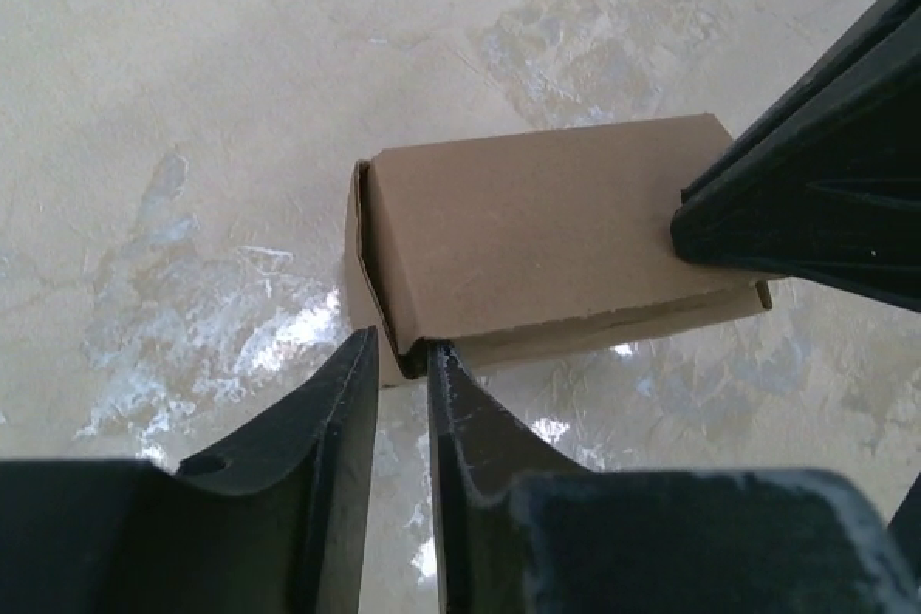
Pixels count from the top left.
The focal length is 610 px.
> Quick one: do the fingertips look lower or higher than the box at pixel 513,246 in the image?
The fingertips are lower in the image.
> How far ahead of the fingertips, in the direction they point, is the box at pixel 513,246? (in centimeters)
Looks like 1.8cm.
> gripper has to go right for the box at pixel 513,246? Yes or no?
Yes.
